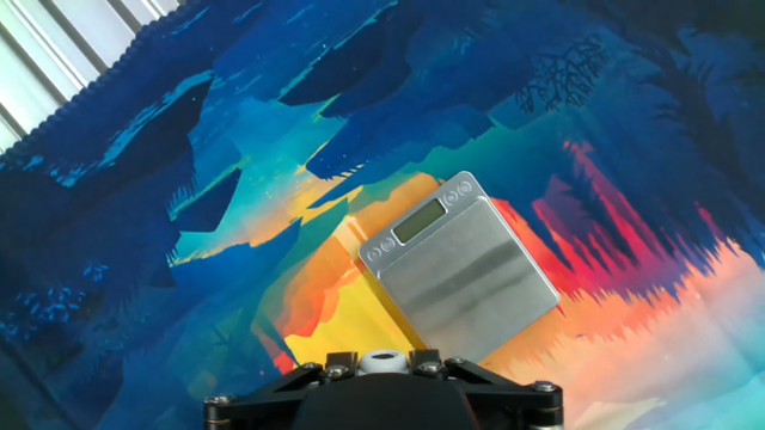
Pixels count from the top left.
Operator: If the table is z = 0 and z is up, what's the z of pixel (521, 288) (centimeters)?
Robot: around 1.6cm
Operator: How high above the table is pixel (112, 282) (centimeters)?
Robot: around 0.0cm
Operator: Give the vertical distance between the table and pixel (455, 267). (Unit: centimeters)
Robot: around 1.6cm
